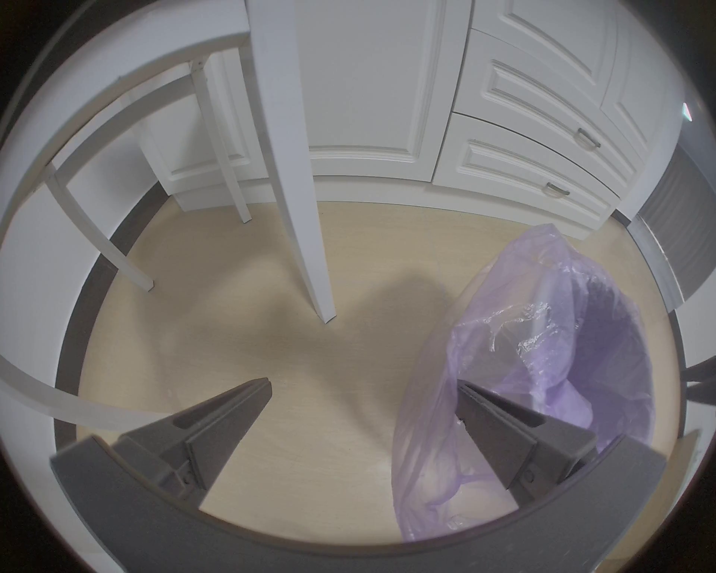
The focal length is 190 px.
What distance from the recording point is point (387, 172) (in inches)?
16.63

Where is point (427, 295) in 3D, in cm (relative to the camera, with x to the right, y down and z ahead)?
(13.6, 1.5, 36.7)

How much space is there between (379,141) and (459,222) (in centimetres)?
30.4

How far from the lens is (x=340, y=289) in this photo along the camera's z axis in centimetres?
36.8

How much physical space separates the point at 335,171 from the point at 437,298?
14.72 inches

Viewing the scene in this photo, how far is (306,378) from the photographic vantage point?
281 millimetres

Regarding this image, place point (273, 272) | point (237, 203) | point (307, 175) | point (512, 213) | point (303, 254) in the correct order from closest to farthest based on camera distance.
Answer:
point (307, 175) < point (303, 254) < point (273, 272) < point (237, 203) < point (512, 213)

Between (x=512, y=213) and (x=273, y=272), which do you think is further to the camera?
(x=512, y=213)

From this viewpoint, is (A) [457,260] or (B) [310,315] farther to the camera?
(A) [457,260]

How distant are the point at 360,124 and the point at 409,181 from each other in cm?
18.5

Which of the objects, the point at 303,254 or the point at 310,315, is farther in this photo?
the point at 310,315

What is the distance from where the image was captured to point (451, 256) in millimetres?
421

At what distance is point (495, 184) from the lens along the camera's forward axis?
40.5cm

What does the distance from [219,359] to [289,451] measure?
19.6 cm

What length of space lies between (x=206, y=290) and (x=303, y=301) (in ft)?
0.751

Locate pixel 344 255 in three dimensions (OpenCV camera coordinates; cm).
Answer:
(-3.0, -6.9, 41.3)

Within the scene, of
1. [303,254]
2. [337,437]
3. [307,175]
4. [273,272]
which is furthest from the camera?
[273,272]

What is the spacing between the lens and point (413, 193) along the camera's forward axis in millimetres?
477

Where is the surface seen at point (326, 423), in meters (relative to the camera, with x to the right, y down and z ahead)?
(-0.046, 0.202, 0.247)

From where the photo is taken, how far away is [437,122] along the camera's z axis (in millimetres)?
304

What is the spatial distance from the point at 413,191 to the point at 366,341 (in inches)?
15.71

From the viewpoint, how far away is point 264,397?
3.40 inches

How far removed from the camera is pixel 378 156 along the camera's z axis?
38.9 centimetres
